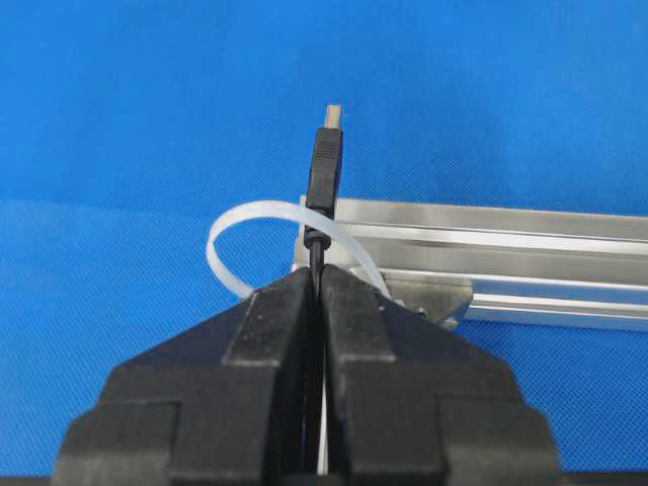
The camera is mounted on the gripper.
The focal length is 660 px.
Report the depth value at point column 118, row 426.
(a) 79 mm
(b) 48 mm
a
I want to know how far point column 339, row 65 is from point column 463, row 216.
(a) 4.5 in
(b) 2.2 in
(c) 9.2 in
a
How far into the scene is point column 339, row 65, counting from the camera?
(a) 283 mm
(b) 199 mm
a
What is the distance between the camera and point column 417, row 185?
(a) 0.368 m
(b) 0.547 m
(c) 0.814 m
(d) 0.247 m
d
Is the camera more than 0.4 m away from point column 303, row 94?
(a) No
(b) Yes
a
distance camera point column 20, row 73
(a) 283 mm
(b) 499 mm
a
